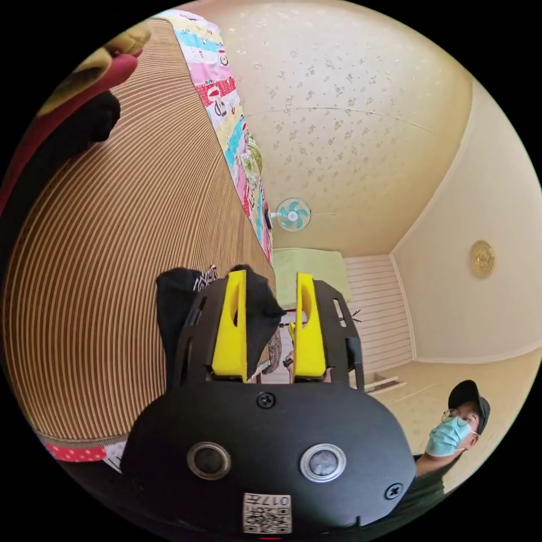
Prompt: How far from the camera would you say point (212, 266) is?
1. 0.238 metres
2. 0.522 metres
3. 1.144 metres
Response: 2

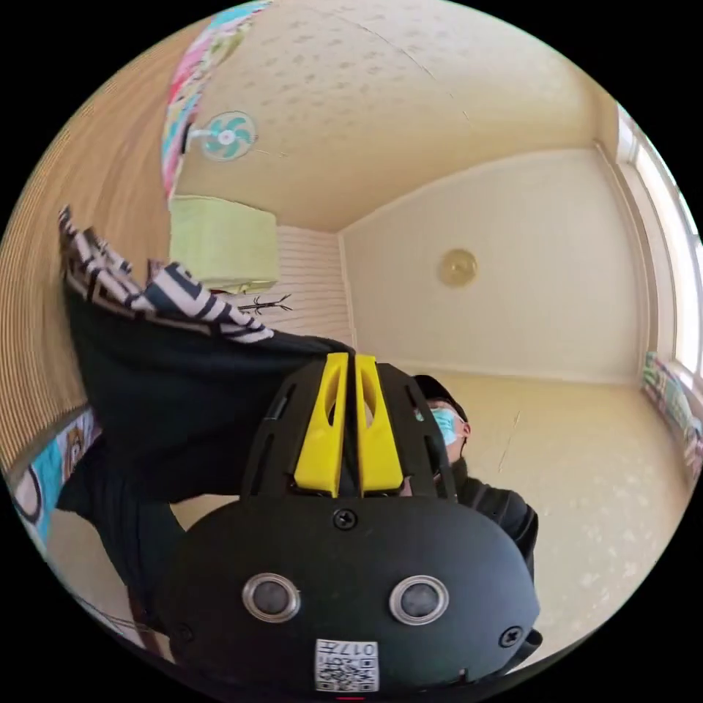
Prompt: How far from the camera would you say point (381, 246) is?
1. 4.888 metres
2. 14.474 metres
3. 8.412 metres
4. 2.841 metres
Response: 4

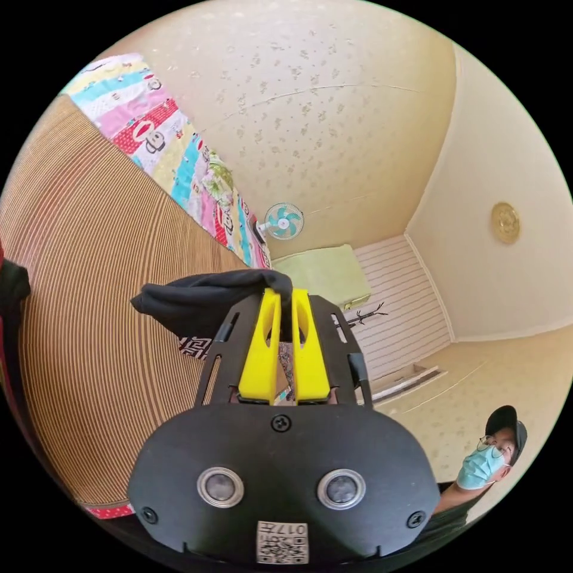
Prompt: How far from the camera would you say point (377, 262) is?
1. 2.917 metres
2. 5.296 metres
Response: 1

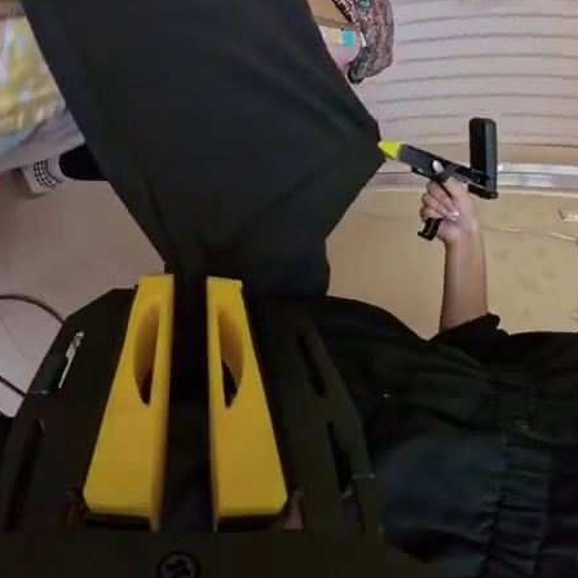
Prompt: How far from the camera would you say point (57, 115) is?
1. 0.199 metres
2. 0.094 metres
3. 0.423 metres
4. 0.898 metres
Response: 1

